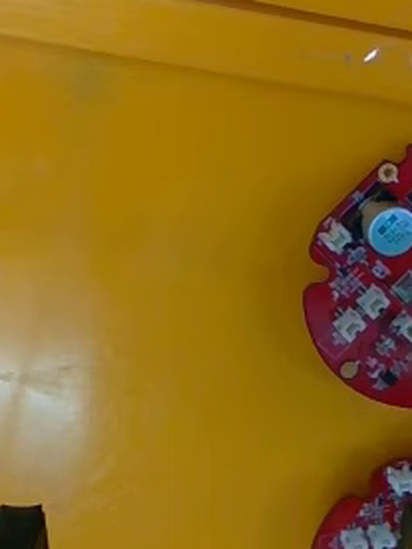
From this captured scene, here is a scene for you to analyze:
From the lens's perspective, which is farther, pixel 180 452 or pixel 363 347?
pixel 180 452

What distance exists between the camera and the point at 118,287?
27.4cm

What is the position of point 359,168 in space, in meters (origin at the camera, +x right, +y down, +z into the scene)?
(0.050, -0.035, 0.253)

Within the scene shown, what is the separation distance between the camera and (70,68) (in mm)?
237

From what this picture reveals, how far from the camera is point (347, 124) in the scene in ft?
0.809

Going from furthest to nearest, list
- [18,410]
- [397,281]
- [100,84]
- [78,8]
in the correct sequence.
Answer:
[18,410]
[397,281]
[100,84]
[78,8]

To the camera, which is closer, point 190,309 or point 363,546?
point 190,309

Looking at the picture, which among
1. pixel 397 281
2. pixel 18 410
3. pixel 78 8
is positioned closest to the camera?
pixel 78 8

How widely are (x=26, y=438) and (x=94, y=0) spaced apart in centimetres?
18.8

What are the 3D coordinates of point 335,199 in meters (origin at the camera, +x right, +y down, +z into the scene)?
(0.043, -0.025, 0.259)

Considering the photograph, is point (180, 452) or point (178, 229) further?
point (180, 452)

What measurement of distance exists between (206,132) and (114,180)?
3.4 cm

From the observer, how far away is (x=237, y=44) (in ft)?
0.560

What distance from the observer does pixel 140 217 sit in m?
0.261

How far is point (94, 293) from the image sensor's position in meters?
0.275

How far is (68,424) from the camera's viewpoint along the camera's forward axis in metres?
0.301

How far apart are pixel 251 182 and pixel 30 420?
4.86 inches

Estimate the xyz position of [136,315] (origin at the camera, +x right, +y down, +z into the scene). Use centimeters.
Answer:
(-2.4, 1.3, 27.9)

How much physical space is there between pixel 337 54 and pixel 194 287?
12.0cm

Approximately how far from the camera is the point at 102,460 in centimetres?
30.9

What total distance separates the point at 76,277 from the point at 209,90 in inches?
3.15

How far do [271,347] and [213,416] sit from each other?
3.6cm

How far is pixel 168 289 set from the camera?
0.274m
